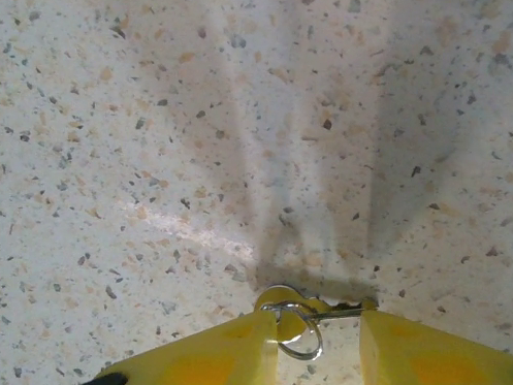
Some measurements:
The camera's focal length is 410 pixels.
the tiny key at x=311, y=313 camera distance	10.0 cm
